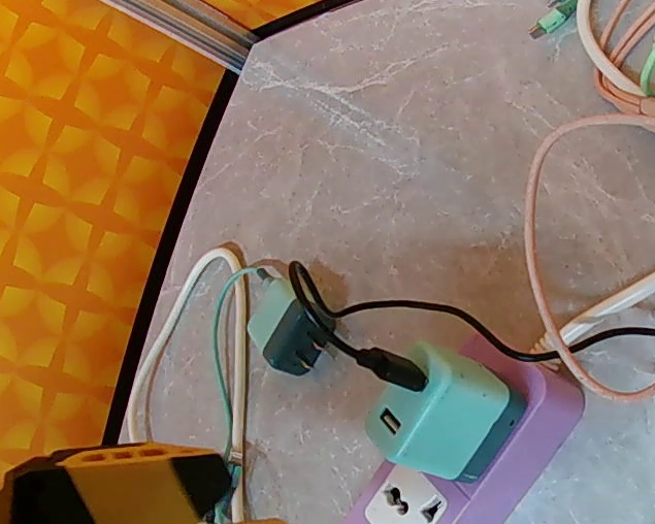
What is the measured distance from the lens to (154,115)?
2.097ft

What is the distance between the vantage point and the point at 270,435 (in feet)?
1.32

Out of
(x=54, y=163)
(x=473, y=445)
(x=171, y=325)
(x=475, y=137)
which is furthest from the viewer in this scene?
(x=54, y=163)

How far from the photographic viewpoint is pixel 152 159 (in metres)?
0.64

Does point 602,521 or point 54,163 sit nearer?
point 602,521

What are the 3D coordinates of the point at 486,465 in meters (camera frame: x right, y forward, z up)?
(0.060, 0.249, -0.076)

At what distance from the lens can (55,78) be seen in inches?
22.61

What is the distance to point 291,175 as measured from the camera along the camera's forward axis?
1.611ft

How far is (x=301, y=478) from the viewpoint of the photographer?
1.220ft

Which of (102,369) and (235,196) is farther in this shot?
(102,369)

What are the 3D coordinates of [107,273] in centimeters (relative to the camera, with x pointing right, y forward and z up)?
(-20.2, 61.5, -0.6)

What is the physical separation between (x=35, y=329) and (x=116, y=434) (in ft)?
0.40

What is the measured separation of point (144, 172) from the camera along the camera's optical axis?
637mm

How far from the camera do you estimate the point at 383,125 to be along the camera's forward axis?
43.2 cm

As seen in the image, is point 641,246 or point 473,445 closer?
point 473,445

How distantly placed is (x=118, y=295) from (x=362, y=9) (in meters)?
0.33

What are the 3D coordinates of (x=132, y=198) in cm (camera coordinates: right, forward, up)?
(-18.2, 62.9, 6.3)

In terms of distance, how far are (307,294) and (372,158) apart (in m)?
0.10

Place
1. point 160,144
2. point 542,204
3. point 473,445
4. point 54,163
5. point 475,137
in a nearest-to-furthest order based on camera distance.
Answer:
1. point 473,445
2. point 542,204
3. point 475,137
4. point 54,163
5. point 160,144

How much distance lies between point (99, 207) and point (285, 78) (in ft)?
0.67

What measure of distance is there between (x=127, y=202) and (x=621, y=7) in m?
0.46

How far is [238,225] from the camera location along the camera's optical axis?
0.52 meters

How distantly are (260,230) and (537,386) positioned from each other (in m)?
0.29
